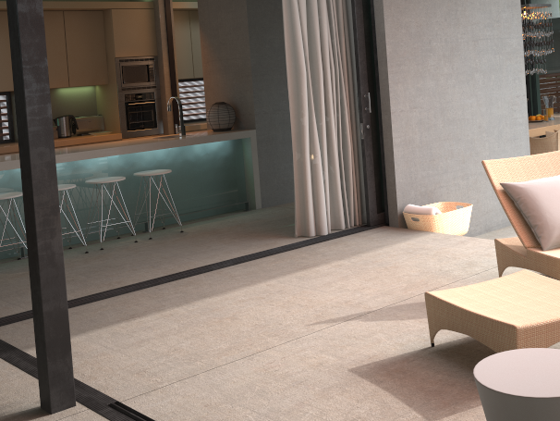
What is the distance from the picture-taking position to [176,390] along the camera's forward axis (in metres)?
4.30

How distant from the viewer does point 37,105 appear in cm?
390

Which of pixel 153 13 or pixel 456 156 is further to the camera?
pixel 153 13

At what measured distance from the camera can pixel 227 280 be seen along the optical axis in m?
6.37

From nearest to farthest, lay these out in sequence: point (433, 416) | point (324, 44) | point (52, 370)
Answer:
point (433, 416) → point (52, 370) → point (324, 44)

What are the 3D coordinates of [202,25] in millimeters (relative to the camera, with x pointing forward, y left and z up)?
(9808, 941, 2230)

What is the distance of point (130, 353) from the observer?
4.92m

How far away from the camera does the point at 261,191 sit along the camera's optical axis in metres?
9.43

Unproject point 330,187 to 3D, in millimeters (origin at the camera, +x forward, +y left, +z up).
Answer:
(7748, -476, 218)

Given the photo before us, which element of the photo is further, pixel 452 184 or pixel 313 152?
pixel 452 184

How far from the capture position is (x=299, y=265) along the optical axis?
665 centimetres

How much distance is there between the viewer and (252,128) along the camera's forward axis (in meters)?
9.34

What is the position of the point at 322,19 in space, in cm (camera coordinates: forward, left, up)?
(743, -39, 176)

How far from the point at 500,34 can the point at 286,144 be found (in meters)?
2.77

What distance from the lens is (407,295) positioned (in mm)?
5516

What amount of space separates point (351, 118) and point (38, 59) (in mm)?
4323

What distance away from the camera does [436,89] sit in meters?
7.94

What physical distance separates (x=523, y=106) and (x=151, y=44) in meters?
4.86

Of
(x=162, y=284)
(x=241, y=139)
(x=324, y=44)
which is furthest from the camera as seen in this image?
(x=241, y=139)

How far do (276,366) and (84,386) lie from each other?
3.19 ft

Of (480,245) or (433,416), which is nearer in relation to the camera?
(433,416)

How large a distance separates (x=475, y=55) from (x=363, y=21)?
145 cm

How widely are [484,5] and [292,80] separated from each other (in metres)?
2.44
